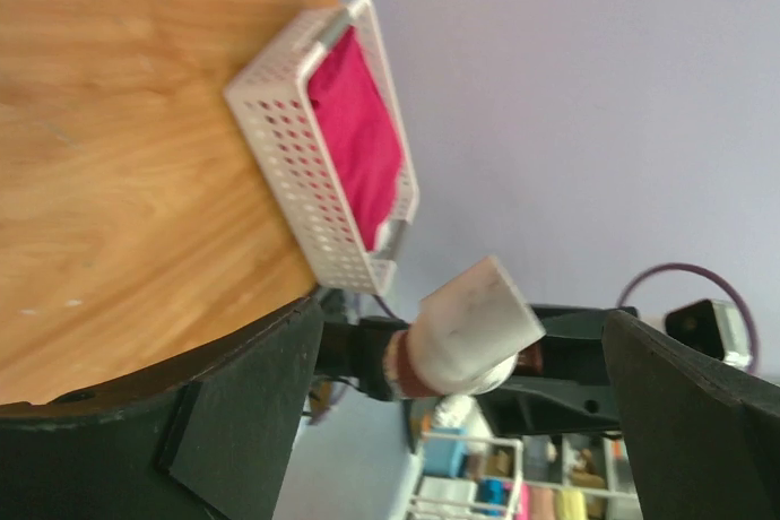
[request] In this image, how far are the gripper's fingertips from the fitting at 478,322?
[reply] 0.8 cm
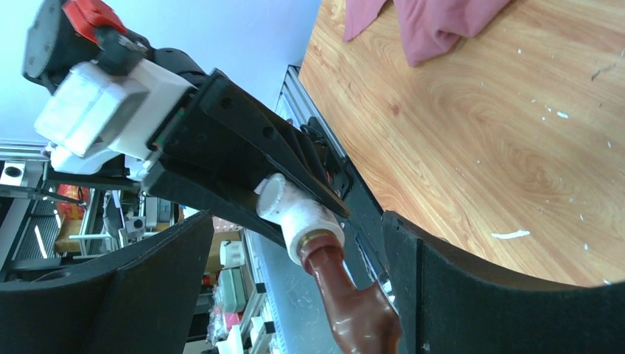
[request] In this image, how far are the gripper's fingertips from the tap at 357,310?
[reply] 5.9 cm
